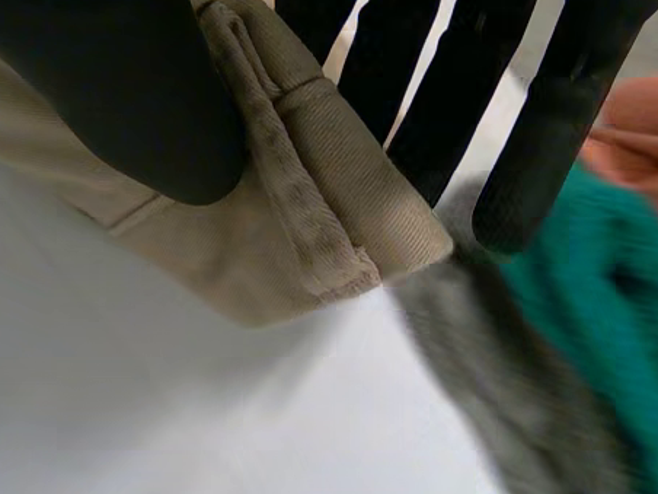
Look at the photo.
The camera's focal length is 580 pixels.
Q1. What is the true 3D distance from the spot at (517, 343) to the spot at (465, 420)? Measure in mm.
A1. 44mm

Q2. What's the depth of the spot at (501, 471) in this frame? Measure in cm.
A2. 25.8cm

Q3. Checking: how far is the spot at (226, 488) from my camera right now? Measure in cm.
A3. 17.1cm

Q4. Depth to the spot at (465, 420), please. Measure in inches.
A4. 10.3in

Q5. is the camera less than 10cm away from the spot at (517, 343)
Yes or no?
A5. no

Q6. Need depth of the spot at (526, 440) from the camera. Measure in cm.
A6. 25.4cm

